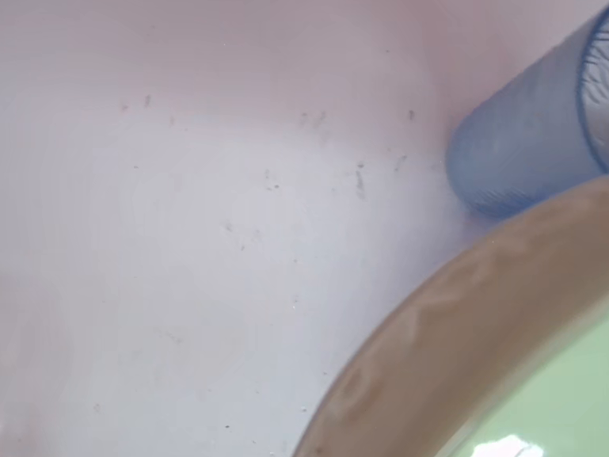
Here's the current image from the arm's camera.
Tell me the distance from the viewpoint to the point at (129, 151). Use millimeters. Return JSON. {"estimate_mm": 320}
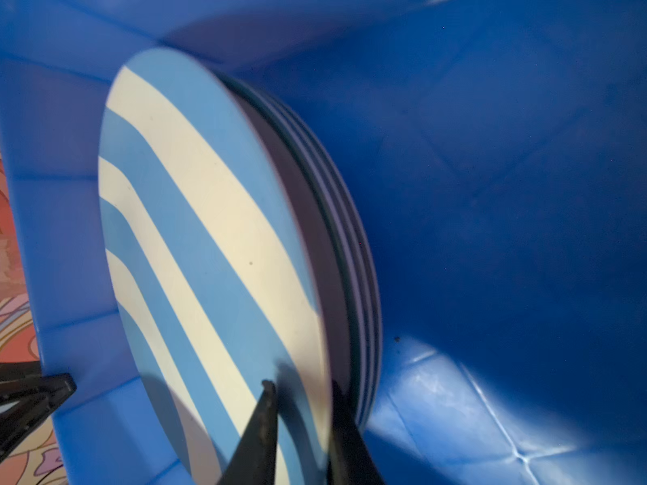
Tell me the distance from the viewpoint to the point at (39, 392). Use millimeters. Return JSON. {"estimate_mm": 170}
